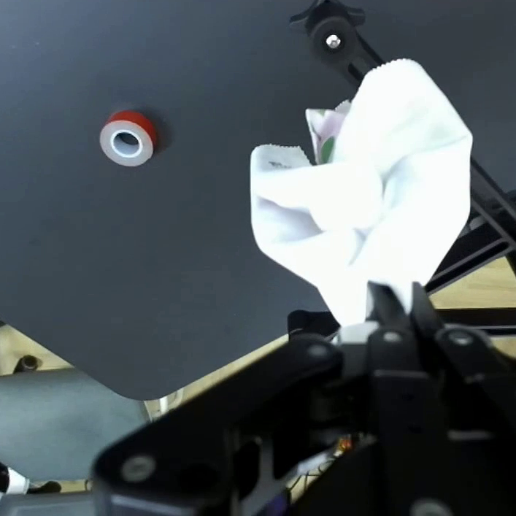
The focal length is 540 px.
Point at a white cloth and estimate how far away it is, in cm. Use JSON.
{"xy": [360, 215], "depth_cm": 19.8}
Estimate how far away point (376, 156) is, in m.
0.216
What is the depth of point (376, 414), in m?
0.093
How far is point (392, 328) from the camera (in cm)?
13.2
